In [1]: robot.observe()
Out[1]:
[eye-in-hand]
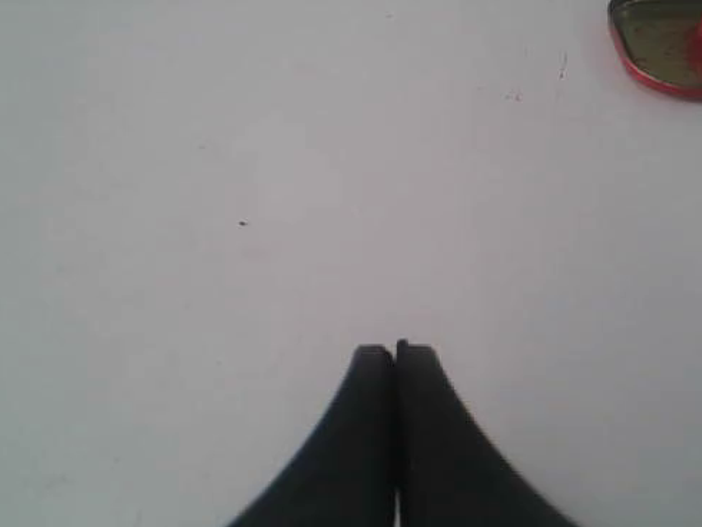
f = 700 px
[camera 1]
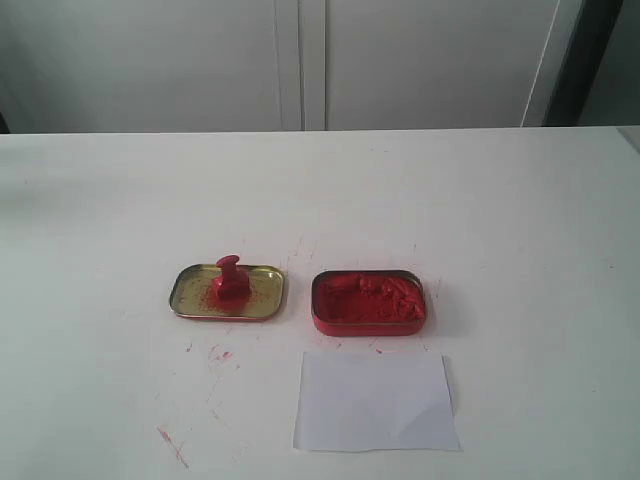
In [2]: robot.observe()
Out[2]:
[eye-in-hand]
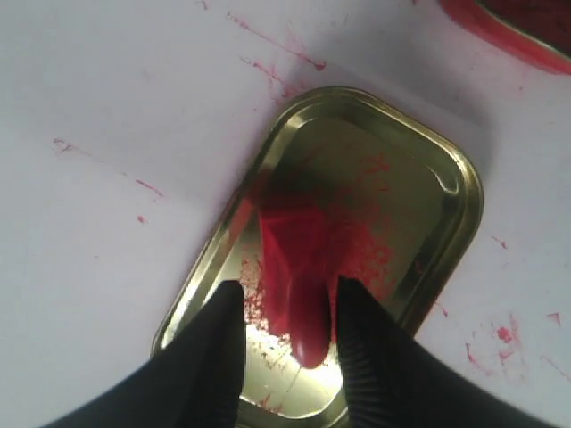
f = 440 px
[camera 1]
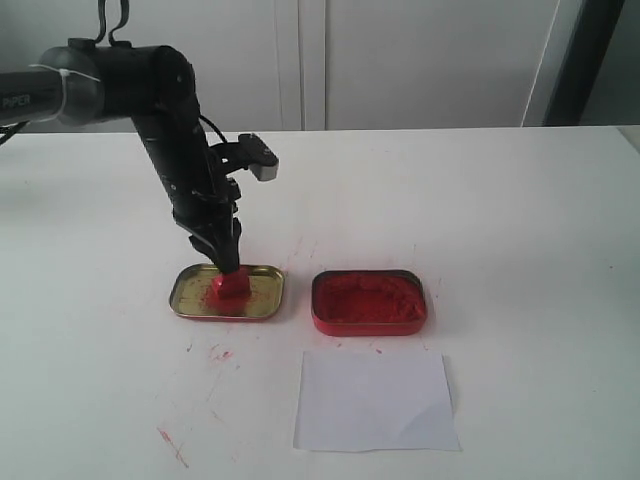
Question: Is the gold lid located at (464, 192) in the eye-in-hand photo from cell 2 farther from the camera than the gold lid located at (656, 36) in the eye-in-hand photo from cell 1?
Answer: No

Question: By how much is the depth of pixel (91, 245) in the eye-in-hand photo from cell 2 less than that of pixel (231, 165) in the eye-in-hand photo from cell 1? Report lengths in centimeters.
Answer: 13.9 centimetres

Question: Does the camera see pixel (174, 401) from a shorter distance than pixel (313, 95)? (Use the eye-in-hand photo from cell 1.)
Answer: Yes

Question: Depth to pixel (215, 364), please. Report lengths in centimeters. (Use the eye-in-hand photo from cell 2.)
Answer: 7.8 centimetres

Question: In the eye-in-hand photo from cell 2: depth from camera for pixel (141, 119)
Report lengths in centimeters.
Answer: 15.4 centimetres

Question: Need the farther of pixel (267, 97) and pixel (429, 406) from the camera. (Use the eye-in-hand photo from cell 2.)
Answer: Pixel (267, 97)

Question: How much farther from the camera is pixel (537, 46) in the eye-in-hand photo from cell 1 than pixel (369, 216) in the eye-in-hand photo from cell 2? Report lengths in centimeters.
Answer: 18.0 centimetres

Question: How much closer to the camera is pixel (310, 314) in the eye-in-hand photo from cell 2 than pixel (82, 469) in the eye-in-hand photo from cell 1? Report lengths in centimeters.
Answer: 10.0 centimetres

